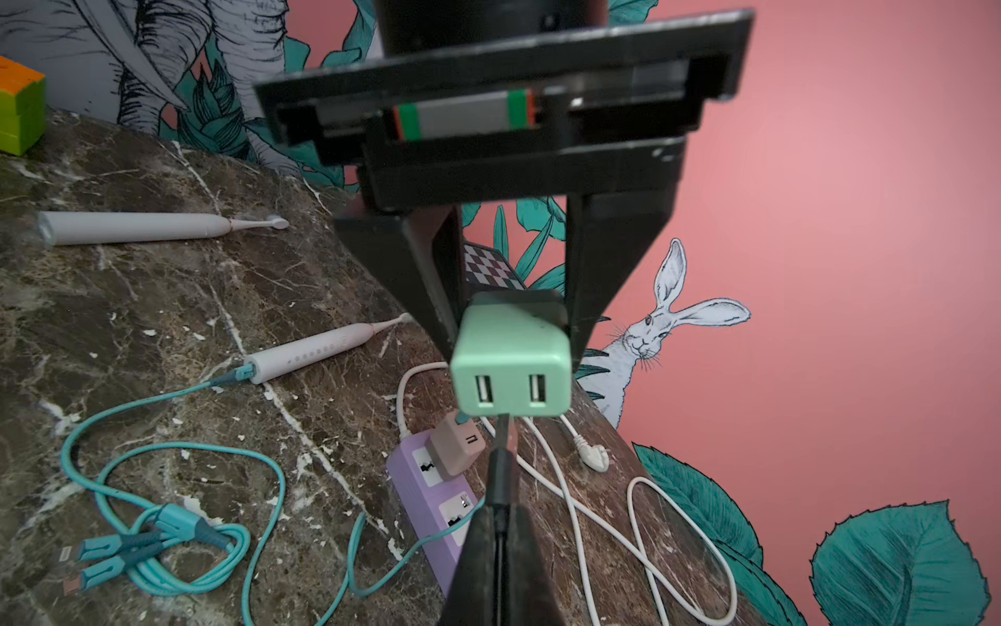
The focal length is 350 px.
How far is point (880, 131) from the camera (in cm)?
44.1
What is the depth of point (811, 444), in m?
0.488
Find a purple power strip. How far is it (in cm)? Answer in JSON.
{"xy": [439, 501], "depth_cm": 29.4}
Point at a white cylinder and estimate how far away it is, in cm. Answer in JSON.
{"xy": [287, 357], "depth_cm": 31.2}
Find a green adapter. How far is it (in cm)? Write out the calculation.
Pixel: (512, 374)
Edge pixels: (511, 290), (511, 414)
Size in the image = 414 - 290 = 124 px
Actual size ≈ 4.2 cm
Distance from the camera = focal length * actual size / size in the image = 350 * 4.2 / 124 = 11.9 cm
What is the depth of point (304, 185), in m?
0.562
